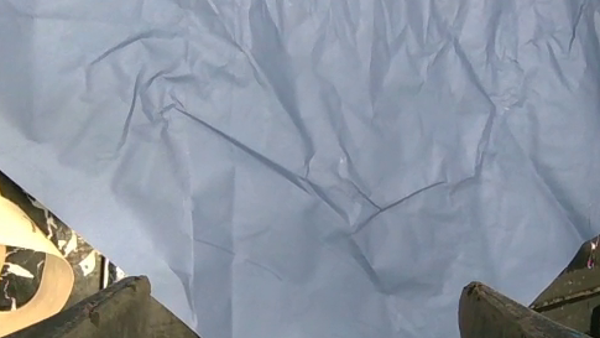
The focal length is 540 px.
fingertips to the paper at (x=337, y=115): 20.5 cm.
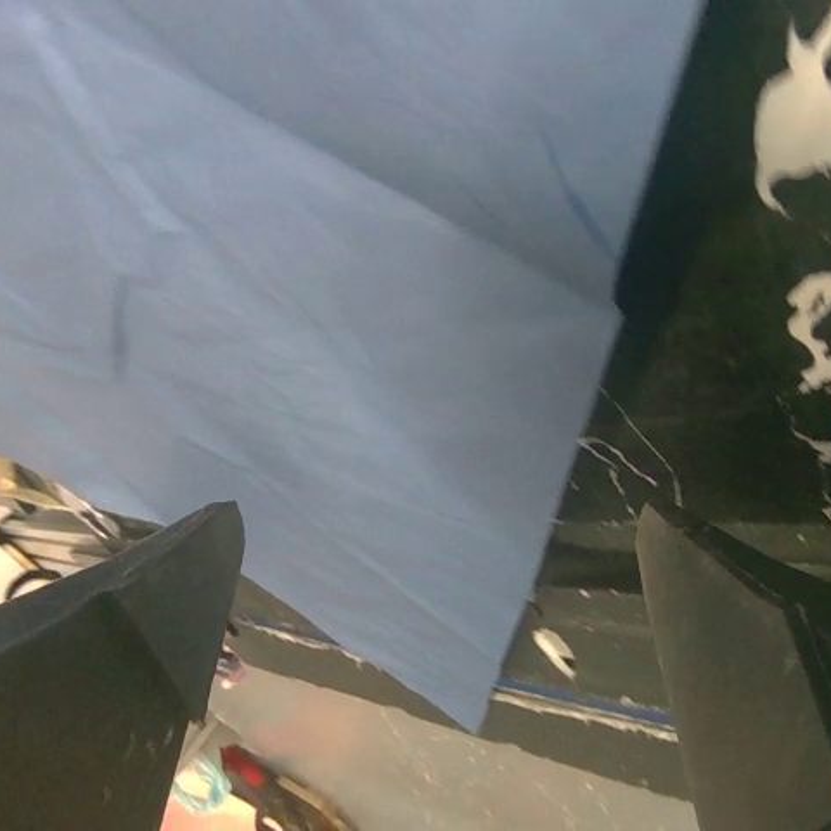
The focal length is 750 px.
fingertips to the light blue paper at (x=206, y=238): 9.5 cm.
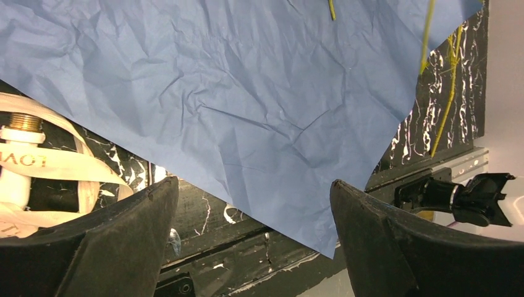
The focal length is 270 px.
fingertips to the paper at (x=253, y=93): 20.9 cm.
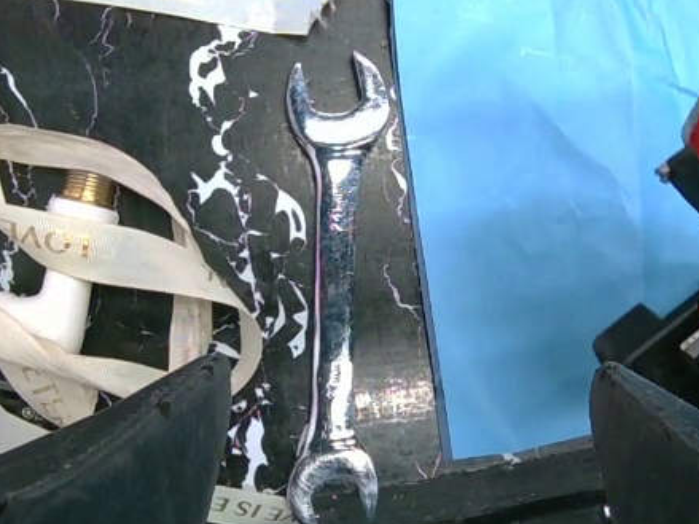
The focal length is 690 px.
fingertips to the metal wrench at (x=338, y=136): 19.5 cm.
